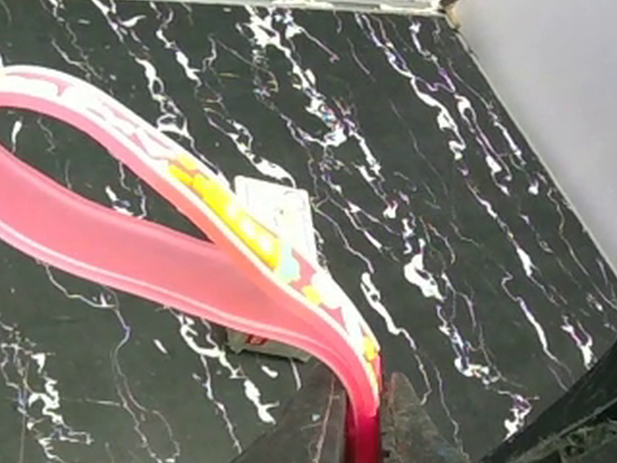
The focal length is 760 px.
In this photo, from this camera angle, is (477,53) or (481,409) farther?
(477,53)

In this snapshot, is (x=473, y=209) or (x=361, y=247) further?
(x=473, y=209)

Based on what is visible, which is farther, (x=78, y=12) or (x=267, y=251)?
(x=78, y=12)

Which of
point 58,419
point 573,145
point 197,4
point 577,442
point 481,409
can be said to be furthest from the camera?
point 573,145

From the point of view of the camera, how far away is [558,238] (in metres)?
0.694

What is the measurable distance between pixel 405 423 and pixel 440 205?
0.548m

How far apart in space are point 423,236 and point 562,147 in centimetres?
26.5

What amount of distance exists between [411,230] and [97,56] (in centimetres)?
26.8

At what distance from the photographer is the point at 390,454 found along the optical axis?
3.83 inches

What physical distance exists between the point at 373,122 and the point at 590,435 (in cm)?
52.9

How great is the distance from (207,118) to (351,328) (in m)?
0.476

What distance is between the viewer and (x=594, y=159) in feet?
2.519

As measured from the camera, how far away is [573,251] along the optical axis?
693mm

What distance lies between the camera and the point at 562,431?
0.520 feet

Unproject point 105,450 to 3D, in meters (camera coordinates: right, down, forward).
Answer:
(-0.106, 0.115, 0.398)

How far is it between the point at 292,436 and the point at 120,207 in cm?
41.0

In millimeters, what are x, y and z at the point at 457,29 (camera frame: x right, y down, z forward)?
(166, -220, 838)

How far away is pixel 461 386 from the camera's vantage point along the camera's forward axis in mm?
534

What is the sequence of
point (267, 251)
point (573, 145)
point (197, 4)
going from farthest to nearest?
point (573, 145)
point (197, 4)
point (267, 251)

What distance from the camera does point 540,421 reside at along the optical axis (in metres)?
0.164

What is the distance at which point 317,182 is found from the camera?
0.592 metres

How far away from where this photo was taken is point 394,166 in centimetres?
64.6

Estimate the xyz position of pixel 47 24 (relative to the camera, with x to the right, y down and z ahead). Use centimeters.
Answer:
(-18.3, -14.5, 56.2)
